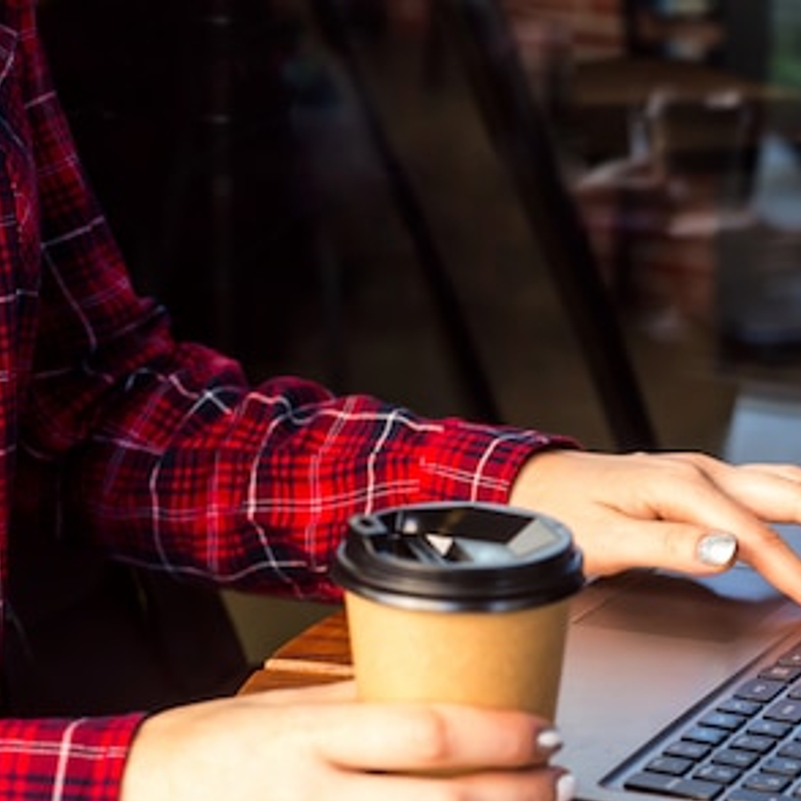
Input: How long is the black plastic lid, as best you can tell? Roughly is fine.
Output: 0.08 m
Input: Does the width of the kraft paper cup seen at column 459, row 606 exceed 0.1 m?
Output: no
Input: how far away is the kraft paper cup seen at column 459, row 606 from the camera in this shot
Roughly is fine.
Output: 1.11 m
